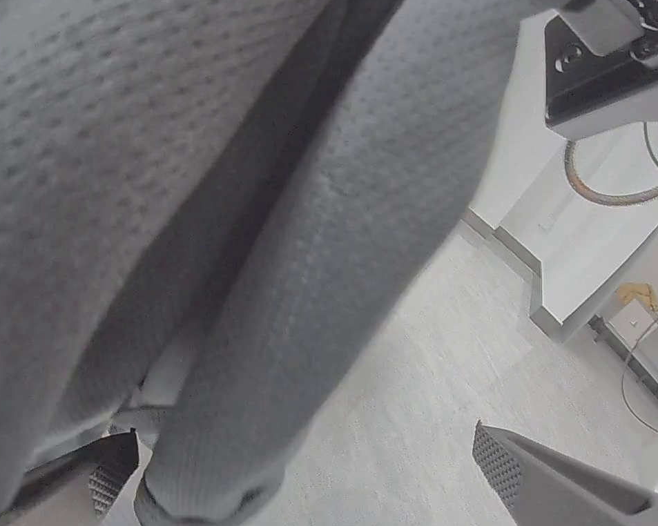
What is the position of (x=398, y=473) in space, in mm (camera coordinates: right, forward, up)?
(140, 635, -410)

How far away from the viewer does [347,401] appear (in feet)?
2.36

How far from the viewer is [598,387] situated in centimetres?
150.4

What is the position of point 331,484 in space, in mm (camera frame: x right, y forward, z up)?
(9, 554, -379)

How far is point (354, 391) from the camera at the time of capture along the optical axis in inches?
29.55

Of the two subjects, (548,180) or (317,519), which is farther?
(548,180)

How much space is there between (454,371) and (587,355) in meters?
1.33

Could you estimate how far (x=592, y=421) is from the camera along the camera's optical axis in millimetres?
1212

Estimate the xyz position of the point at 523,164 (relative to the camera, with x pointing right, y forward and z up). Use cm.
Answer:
(119.6, 201.8, 59.5)

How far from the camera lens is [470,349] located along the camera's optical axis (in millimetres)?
1137

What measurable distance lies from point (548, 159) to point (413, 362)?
172.5cm

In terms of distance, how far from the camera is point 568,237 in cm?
213.9

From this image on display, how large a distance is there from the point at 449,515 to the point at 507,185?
1.99m

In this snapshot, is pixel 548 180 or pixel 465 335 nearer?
pixel 465 335

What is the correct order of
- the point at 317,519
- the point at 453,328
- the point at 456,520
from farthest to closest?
the point at 453,328, the point at 456,520, the point at 317,519

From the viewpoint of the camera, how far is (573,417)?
1.15m

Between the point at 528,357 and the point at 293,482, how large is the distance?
1.18 metres

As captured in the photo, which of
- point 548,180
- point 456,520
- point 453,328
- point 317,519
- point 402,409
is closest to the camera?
point 317,519

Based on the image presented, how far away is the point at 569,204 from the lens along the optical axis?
6.809ft

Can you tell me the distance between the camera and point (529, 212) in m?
2.22

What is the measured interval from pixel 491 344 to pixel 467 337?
0.14 m

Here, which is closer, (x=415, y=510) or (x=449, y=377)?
(x=415, y=510)

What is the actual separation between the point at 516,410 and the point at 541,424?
127 millimetres
